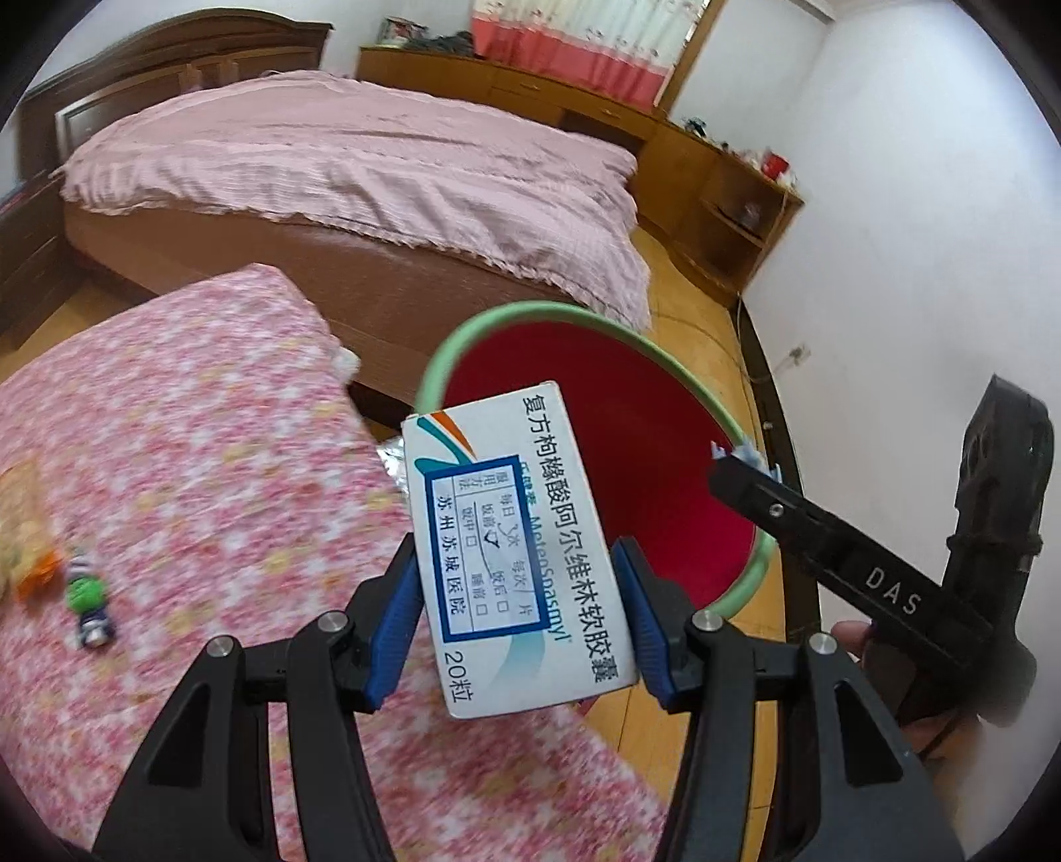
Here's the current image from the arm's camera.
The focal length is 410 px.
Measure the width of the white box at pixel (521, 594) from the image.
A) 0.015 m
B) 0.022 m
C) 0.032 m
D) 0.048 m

D

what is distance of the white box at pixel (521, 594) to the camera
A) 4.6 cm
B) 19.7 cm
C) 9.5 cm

C

